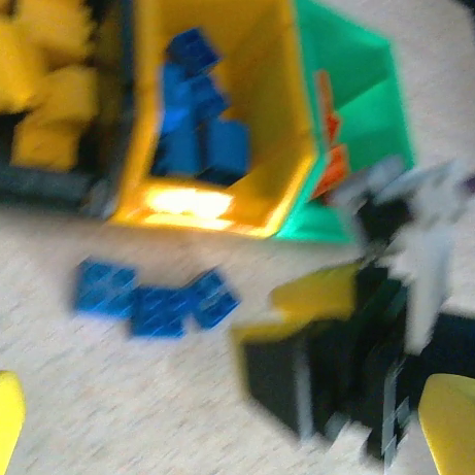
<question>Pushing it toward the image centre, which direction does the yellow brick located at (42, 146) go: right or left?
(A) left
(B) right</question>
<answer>(B) right</answer>
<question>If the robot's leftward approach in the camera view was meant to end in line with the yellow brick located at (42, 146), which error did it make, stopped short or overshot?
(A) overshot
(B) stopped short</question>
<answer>(B) stopped short</answer>
